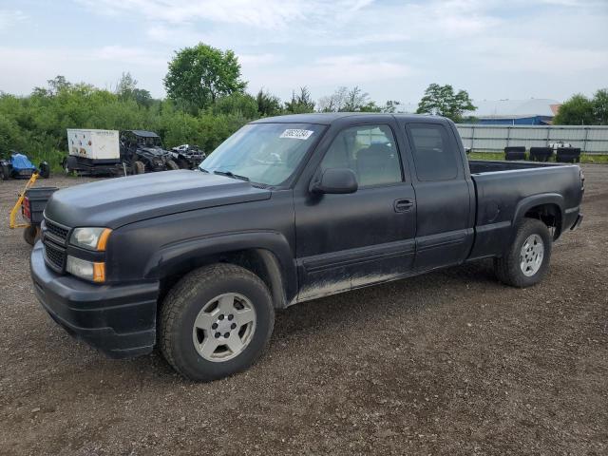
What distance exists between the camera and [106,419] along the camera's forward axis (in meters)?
2.94

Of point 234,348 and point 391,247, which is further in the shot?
point 391,247

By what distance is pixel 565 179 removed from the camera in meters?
5.47

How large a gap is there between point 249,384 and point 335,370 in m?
0.64

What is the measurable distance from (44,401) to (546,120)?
77501 mm

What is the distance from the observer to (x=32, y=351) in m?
3.79

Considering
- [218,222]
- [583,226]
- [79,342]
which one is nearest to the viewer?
[218,222]

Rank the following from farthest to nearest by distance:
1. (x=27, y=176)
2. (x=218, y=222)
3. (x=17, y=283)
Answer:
1. (x=27, y=176)
2. (x=17, y=283)
3. (x=218, y=222)

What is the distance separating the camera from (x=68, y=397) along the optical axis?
3.16 m

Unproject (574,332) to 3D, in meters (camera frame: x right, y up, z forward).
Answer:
(2.33, -0.90, 4.25)

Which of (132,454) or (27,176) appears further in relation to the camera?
(27,176)

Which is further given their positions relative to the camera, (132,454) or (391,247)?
(391,247)

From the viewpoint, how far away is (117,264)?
2.88 meters

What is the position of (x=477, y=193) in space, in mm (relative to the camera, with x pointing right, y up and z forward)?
(1629, 326, 4625)

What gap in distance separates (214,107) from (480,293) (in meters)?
28.9

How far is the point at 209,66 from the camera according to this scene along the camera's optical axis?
56125mm

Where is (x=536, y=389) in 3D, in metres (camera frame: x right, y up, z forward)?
(1.56, -1.08, 3.31)

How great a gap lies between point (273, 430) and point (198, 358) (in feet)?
2.37

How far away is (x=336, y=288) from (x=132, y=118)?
824 inches

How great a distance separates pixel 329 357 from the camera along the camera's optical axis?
3.73 meters

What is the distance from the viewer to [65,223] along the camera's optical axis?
3201 millimetres

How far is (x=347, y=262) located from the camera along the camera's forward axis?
12.6 feet

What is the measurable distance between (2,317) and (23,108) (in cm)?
1865
